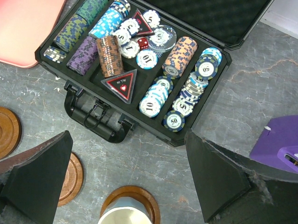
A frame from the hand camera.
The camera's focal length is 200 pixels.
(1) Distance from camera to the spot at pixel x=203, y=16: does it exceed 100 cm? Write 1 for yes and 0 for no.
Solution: 0
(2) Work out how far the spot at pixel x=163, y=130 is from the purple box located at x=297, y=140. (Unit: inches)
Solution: 8.3 in
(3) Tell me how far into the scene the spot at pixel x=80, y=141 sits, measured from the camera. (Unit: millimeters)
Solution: 390 mm
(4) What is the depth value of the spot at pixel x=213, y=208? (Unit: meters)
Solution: 0.103 m
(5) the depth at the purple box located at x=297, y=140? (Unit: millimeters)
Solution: 341 mm
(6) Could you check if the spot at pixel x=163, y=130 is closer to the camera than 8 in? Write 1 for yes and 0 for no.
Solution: 0
